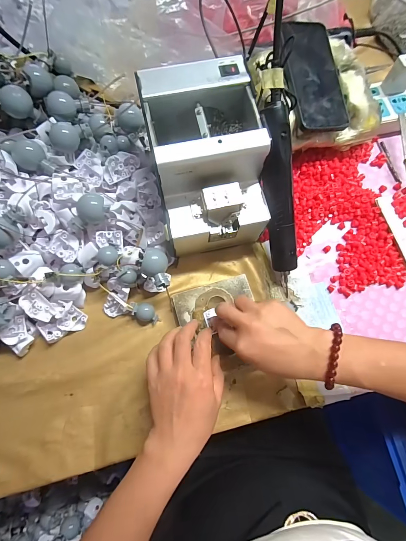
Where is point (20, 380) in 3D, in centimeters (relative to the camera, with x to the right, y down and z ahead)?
(-23.6, 14.2, 36.5)

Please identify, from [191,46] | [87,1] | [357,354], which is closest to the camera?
[357,354]

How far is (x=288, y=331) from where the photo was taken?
282 mm

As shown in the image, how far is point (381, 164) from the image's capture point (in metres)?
0.476

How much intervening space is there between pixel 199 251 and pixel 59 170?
0.712 feet

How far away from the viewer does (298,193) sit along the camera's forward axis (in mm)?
432

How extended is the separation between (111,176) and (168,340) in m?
0.238

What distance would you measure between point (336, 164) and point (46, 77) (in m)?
0.440

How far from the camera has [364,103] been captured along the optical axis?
42.0 centimetres

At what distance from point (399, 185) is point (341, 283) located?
0.207 meters

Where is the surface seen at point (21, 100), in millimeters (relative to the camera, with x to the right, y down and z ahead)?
(-239, -224, 373)

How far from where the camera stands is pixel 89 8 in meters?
0.537

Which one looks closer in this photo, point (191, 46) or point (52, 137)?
point (52, 137)

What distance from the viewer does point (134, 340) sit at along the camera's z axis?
0.382 metres

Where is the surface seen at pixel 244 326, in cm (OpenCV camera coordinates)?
(4.3, 5.7, 28.7)

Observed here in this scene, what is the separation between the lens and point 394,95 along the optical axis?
48.7 centimetres

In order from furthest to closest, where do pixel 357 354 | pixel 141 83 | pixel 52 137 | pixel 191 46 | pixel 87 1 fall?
pixel 87 1, pixel 191 46, pixel 52 137, pixel 141 83, pixel 357 354

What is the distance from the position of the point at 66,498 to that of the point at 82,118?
2.248ft

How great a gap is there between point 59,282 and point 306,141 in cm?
40.0

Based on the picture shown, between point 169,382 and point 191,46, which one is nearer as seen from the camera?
point 169,382

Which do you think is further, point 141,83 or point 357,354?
point 141,83

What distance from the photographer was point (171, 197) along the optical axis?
350 millimetres

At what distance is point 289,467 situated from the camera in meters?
0.393
